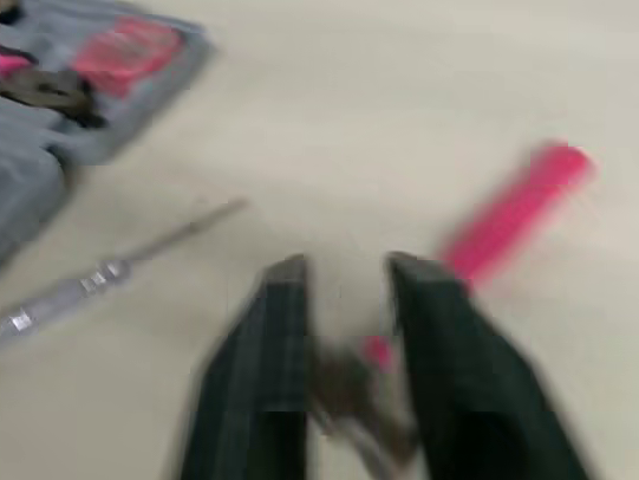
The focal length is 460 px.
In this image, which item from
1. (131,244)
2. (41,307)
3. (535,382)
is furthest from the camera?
(131,244)

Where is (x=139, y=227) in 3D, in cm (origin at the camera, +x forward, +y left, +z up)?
(21.4, 8.4, 0.6)

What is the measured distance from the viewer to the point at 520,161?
23.8 cm

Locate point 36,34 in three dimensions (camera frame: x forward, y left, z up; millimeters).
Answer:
(291, 184, 133)

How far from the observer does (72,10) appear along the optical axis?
30.9 centimetres

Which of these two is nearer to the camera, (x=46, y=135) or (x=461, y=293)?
(x=461, y=293)

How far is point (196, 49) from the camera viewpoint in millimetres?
274

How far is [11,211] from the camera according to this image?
0.642 ft

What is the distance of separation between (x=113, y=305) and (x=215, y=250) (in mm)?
48

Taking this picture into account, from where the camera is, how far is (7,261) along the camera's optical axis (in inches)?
7.86

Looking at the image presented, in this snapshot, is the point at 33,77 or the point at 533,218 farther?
the point at 33,77

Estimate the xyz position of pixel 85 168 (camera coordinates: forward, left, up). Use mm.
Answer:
(236, 122, 37)

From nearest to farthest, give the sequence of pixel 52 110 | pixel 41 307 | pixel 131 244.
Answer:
pixel 41 307 → pixel 131 244 → pixel 52 110

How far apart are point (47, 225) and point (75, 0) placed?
194mm

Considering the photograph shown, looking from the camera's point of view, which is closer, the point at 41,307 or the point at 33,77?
the point at 41,307

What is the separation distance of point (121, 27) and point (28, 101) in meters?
0.074

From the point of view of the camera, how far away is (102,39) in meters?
0.268

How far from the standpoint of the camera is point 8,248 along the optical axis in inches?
7.69

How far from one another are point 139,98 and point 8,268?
109mm

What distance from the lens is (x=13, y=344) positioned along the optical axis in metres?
0.177

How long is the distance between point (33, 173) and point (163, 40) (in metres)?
0.113

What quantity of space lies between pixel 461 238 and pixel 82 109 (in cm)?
20.5

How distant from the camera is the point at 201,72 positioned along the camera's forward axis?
286 mm
